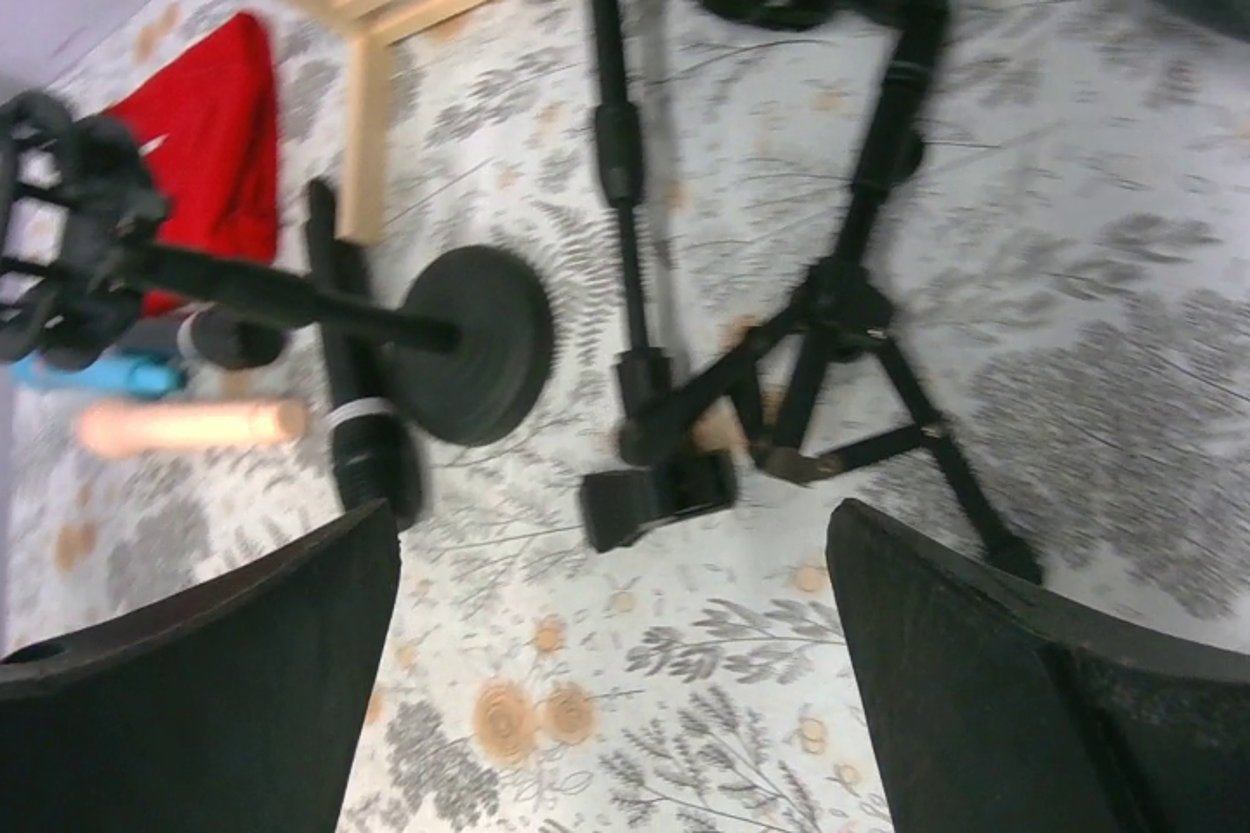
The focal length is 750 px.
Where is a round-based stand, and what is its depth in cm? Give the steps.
Pixel: (469, 389)
Edge pixels: (473, 247), (473, 445)
Size in the image = 445 - 247 = 198 px
Actual size: about 10.5 cm
Depth = focal length * actual size / size in the image = 750 * 10.5 / 198 = 39.8 cm
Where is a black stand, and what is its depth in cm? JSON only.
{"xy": [469, 330], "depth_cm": 38.9}
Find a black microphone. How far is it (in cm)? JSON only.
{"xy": [377, 460], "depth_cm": 39.8}
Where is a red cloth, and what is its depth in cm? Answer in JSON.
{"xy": [202, 108], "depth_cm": 54.7}
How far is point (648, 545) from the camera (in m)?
0.35
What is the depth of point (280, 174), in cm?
52.7
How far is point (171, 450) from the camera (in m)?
0.57
